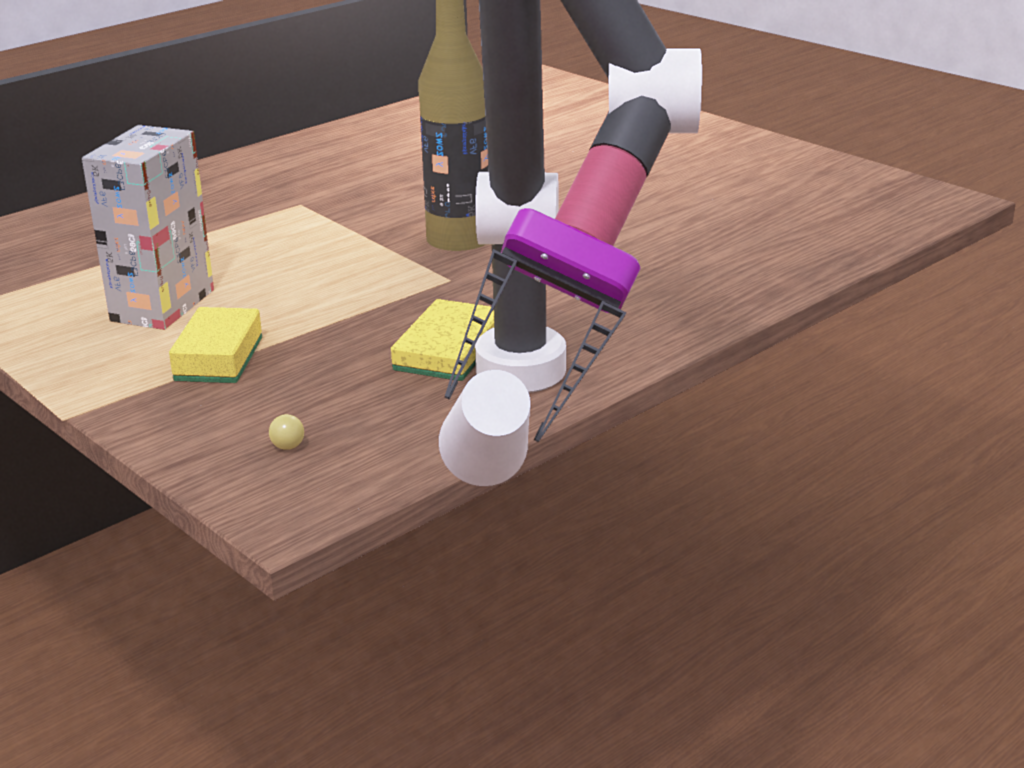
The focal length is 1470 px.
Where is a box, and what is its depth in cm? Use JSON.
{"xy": [149, 225], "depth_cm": 144.3}
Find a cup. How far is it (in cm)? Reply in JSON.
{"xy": [487, 429], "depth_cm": 100.5}
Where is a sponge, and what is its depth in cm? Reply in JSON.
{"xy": [439, 340], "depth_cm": 141.2}
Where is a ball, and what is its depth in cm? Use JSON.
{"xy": [286, 432], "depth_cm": 127.1}
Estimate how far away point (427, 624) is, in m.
2.041
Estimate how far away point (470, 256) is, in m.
1.649
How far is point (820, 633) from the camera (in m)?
2.007
